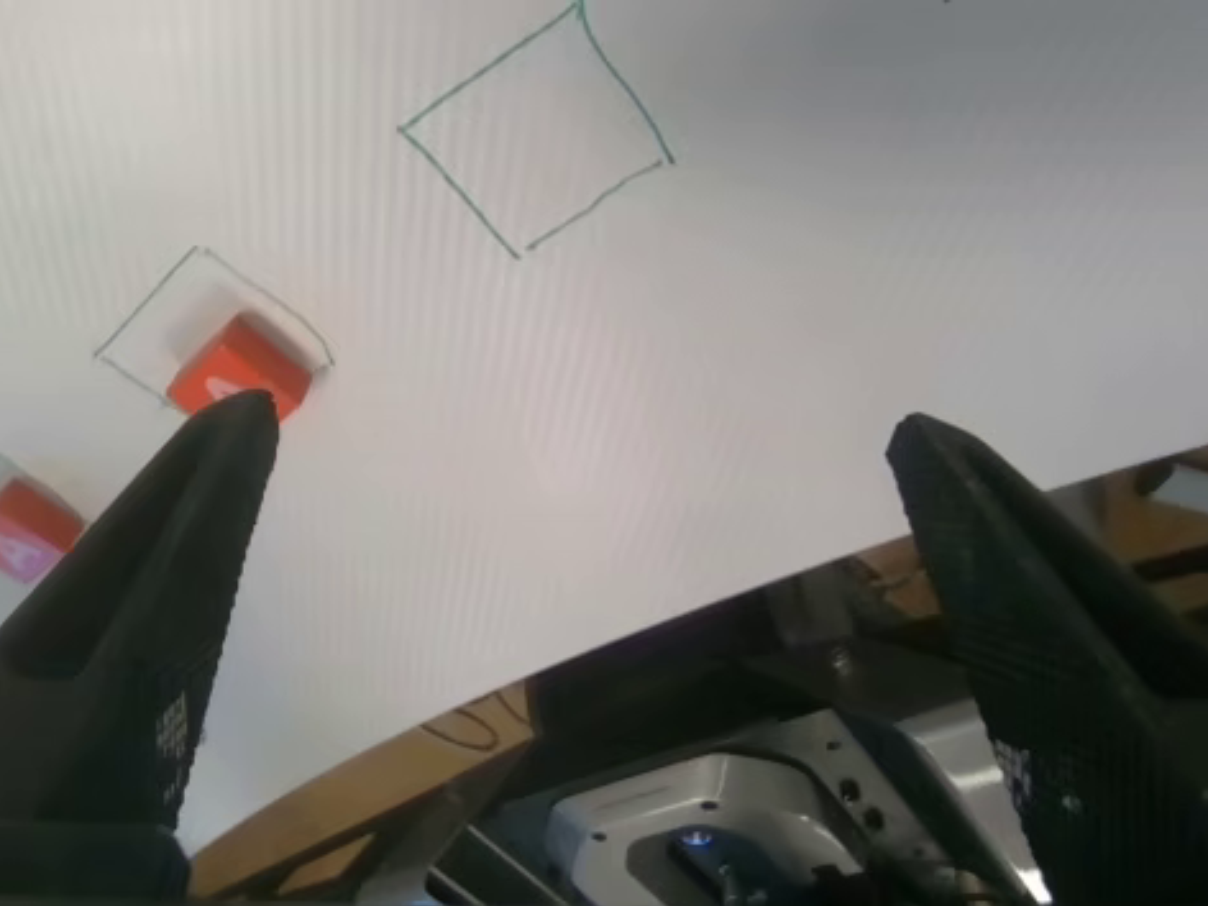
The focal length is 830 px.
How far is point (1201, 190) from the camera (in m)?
0.204
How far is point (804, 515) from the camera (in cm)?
28.3
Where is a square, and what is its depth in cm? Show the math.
Pixel: (538, 139)
Edge pixels: (457, 193), (623, 83)
Span in pixels = √((623 - 457)² + (193 - 83)²) = 199 px
Actual span ≈ 4.9 cm
Distance from the camera = focal length × actual span / span in pixels = 830 × 4.9 / 199 = 20.4 cm
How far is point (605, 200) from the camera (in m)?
0.216
